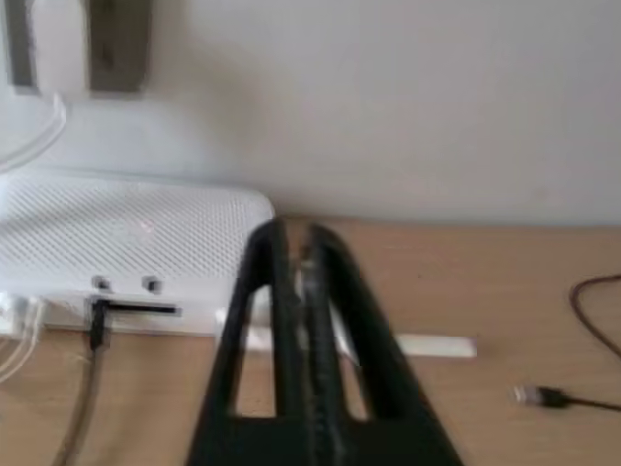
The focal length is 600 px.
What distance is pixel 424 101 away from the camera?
44.5 cm

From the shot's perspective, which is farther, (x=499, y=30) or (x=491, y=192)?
(x=491, y=192)

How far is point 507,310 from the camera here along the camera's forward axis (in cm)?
45.8

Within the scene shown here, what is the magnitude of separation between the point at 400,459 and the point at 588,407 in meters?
0.379

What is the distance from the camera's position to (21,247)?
0.356 metres

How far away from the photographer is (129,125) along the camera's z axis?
15.40 inches

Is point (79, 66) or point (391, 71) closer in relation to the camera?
point (79, 66)

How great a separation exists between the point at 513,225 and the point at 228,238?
27.2cm

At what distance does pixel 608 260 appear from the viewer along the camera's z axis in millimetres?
537

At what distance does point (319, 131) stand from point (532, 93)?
0.164 m

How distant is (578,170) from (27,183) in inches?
17.37

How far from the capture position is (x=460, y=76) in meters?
0.441

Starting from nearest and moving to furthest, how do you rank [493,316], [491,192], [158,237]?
[158,237] < [493,316] < [491,192]

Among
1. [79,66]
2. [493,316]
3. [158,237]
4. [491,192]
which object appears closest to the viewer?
[79,66]

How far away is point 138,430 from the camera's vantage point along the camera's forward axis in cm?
31.7

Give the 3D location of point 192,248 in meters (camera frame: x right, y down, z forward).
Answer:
(-0.080, 0.010, 0.392)

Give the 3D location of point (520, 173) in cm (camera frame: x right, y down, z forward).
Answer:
(17.1, -4.8, 51.6)

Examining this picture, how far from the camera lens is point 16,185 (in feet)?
1.291

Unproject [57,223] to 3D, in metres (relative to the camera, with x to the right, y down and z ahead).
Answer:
(-0.167, -0.007, 0.377)

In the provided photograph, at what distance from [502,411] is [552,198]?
23.4 cm

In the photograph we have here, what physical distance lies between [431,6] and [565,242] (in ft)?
0.822

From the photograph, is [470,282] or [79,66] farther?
[470,282]

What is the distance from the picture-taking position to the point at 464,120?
46.6 centimetres
